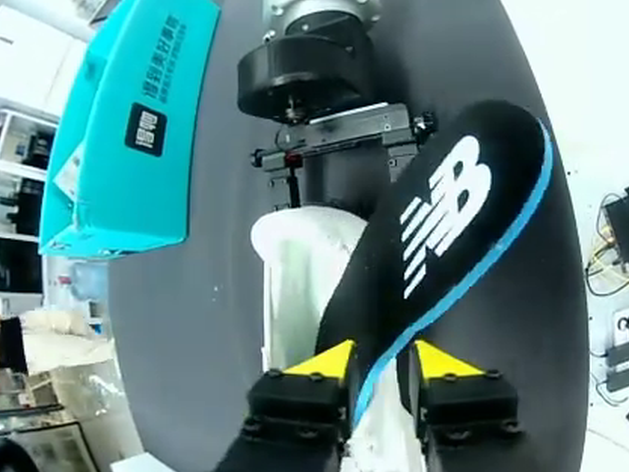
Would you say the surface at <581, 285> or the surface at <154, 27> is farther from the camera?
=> the surface at <154, 27>
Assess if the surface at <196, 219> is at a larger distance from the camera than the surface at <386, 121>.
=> yes
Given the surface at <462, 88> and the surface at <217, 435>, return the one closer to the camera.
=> the surface at <462, 88>
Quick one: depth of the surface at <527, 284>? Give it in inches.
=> 7.5 in
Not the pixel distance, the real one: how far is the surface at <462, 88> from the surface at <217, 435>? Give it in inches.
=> 18.7 in
